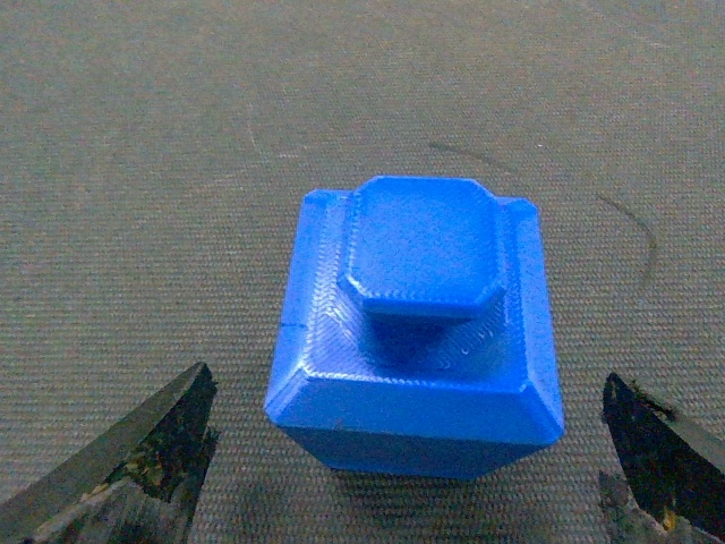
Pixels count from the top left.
The estimated depth of the point at <320, 288> from the camera is 0.080 m.
Of the point at <622, 273> and the point at <559, 146>, the camera is farther from the point at <559, 146>.
The distance between the lens and the point at <317, 370> is 0.071 m.
As the crow flies, the point at <381, 425> to the point at <329, 459> is 0.046 m.
The distance from the camera to the point at <566, 91> is 0.211 m.
The range from the camera to the point at <329, 459> is 0.110 m.
The estimated depth of the point at <381, 425> from the camera is 0.071 m.
